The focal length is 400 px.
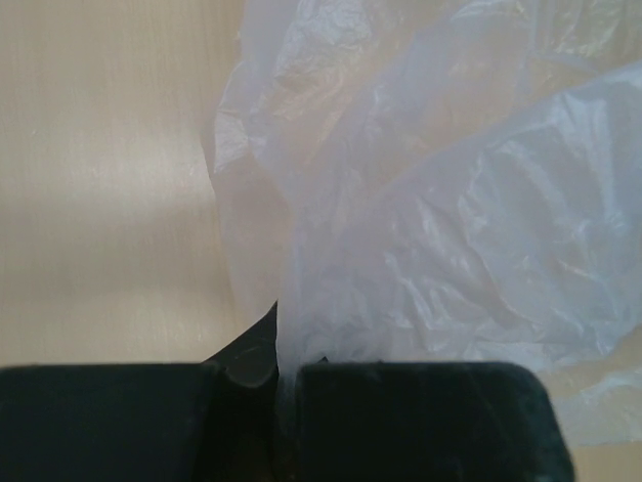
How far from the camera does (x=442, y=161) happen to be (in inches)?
9.10

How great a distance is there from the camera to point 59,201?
20.9cm

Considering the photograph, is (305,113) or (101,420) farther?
(305,113)

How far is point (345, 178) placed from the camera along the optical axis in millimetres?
221

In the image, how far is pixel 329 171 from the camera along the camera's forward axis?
0.731 ft

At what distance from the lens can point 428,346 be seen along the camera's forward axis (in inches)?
9.45

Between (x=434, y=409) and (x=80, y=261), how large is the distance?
22.7 centimetres

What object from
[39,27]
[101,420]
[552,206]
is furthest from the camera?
[552,206]

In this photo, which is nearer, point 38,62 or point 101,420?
point 101,420

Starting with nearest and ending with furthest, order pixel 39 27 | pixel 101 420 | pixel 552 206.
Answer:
pixel 101 420 → pixel 39 27 → pixel 552 206

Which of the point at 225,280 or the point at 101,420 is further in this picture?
the point at 225,280

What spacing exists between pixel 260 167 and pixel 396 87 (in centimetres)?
9.0

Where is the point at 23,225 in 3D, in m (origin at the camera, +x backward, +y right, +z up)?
(-0.207, -0.155, 0.008)

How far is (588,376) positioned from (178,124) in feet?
0.993

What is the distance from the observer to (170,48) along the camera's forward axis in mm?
211

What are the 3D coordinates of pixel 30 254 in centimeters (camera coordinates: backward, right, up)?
(-20.9, -15.3, -0.7)

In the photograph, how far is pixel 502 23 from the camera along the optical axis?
23.3 cm

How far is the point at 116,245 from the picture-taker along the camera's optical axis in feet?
0.705

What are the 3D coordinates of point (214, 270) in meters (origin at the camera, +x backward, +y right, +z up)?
(-0.225, -0.060, -0.017)

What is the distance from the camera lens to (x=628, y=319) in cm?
26.3

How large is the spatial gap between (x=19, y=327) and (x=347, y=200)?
18.9 centimetres

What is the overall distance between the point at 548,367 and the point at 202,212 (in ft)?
0.786

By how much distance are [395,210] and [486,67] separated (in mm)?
102
